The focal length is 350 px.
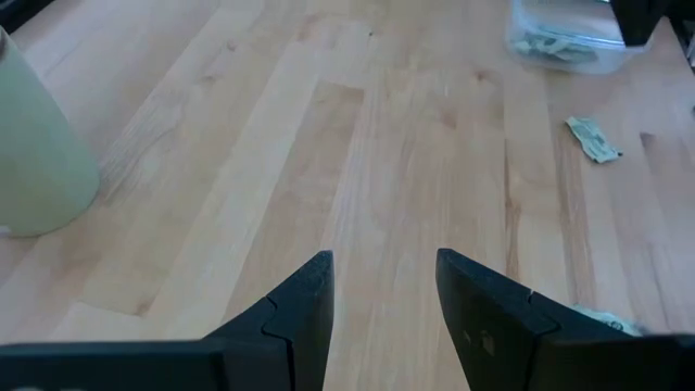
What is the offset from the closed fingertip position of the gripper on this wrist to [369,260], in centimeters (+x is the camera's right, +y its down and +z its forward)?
(0.5, 2.7, 15.7)

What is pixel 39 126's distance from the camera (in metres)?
0.203

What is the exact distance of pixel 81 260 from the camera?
9.62 inches

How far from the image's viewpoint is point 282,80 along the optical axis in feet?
1.176

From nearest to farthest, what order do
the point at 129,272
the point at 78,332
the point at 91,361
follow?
the point at 91,361, the point at 78,332, the point at 129,272

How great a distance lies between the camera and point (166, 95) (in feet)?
1.091

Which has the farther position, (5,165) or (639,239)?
(639,239)

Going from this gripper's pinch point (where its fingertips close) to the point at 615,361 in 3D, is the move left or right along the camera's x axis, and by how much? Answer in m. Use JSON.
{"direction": "right", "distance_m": 0.023}

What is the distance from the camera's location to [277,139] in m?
0.318

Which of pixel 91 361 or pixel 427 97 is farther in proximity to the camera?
pixel 427 97

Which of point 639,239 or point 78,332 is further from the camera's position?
point 639,239

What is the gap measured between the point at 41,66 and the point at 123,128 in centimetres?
12.1

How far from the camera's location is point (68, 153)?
9.13 inches

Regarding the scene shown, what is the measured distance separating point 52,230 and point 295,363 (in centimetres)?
27.9

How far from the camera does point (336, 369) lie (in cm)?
22.5

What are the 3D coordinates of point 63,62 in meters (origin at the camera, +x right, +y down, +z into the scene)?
(-0.281, -0.135, 0.341)

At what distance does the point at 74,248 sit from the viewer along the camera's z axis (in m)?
0.248

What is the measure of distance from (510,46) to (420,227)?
281mm

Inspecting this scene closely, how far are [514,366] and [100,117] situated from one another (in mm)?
368

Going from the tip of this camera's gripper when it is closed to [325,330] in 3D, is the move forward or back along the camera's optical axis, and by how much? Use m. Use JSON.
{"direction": "back", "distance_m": 0.021}

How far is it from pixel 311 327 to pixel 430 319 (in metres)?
0.197

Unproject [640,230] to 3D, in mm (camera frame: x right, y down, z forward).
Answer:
(255, 27, 306)

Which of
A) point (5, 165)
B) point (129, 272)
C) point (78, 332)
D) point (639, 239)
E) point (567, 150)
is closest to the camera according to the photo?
point (5, 165)

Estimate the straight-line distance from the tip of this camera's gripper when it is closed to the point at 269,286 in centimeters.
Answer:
16.0

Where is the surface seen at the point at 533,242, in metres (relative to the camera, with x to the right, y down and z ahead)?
(0.151, 0.036, 0.289)

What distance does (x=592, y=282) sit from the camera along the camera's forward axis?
27.5 cm

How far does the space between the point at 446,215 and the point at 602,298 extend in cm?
13.3
